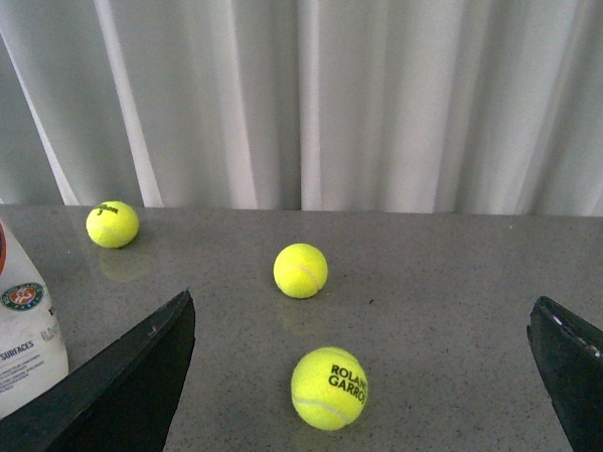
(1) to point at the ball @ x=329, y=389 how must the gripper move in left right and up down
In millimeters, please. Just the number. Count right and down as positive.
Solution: -3, 220
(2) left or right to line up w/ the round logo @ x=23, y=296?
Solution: left
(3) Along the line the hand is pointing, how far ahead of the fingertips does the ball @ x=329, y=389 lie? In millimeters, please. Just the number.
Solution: 138
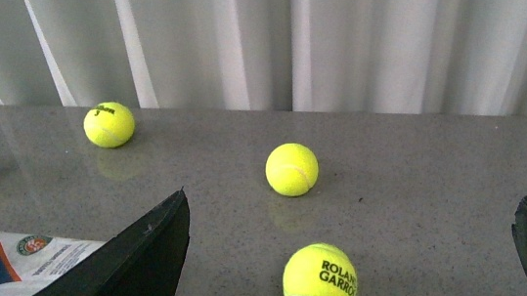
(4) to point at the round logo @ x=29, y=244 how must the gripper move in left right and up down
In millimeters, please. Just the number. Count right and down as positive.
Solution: -288, 230
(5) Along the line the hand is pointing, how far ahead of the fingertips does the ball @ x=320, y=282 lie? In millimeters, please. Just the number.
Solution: 141
